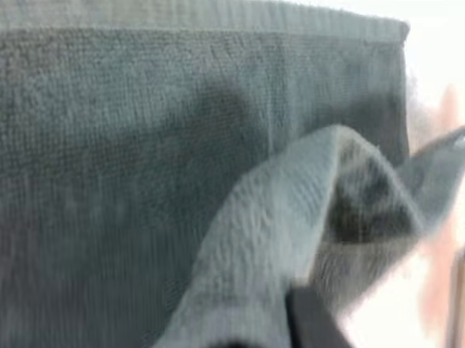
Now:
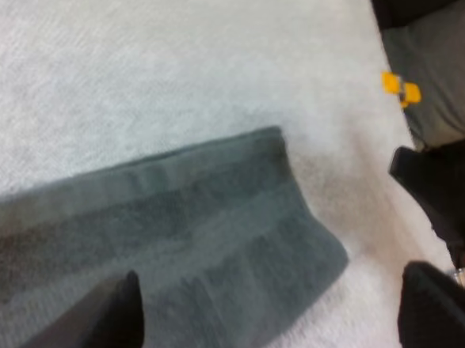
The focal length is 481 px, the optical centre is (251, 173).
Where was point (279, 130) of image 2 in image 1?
[406, 26]
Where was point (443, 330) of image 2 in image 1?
on the gripper
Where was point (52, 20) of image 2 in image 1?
out of view
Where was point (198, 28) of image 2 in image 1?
out of view
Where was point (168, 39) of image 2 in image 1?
out of view
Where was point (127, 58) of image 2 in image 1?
out of view
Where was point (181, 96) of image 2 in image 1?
out of view
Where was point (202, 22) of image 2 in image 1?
out of view
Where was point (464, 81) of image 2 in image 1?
out of view
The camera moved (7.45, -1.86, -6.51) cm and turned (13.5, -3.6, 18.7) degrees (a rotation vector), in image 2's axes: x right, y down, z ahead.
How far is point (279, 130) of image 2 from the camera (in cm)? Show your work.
Match in image 1: (406, 26)
Lens distortion: small
Corrected for the turn = (406, 26) rotated by (-13.5, 3.6, -18.7) degrees = (394, 96)
Parallax in x = 394 - 279 = 115 px
Pixels from centre = 394 - 251 = 143 px
Depth = (focal length * move right - pixels from centre * move ahead) / parallax = (481 * 7.45 - 143 * (-6.51)) / 115 = (3583.45 - (-930.93)) / 115 = 4514.38 / 115 = 39.3 cm
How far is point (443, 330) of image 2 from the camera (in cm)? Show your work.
Match in image 1: it moves with the camera, so can't triangulate
Depth ~ 8.4 cm
